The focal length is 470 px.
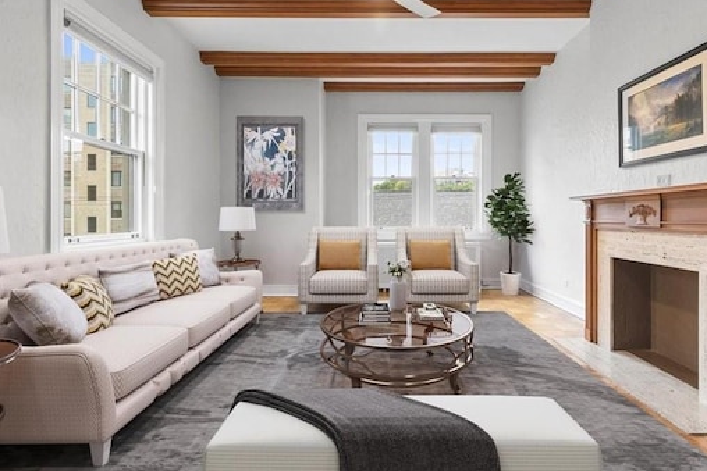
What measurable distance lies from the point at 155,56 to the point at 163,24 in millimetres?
417

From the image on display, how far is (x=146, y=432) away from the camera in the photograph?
2426 mm

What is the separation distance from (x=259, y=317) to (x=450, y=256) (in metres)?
2.19

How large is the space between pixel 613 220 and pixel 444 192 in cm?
333

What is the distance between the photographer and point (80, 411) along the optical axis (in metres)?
2.05

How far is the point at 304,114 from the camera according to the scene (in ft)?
20.2

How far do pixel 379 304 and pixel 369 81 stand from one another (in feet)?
12.9

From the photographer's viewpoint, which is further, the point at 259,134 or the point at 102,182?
the point at 259,134

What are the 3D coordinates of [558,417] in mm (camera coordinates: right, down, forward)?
(707, 625, 1599)

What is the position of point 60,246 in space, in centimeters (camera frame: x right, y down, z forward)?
(-189, 7, 315)

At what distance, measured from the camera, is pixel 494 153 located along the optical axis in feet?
21.9

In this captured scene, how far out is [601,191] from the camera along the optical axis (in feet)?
13.1

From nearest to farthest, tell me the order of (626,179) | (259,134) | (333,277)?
1. (626,179)
2. (333,277)
3. (259,134)

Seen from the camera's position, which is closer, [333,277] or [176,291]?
[176,291]

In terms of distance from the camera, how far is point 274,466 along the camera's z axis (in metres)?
1.47

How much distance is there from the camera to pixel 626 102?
3.45m

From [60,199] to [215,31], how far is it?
104 inches

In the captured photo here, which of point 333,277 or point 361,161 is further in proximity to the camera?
point 361,161

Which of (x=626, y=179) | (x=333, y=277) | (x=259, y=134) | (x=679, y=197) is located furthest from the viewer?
(x=259, y=134)

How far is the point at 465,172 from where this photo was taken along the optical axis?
6769mm

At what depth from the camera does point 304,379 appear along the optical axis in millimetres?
3120

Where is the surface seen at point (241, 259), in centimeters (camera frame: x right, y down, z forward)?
(-135, 28, 581)

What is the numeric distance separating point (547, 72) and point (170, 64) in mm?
4316
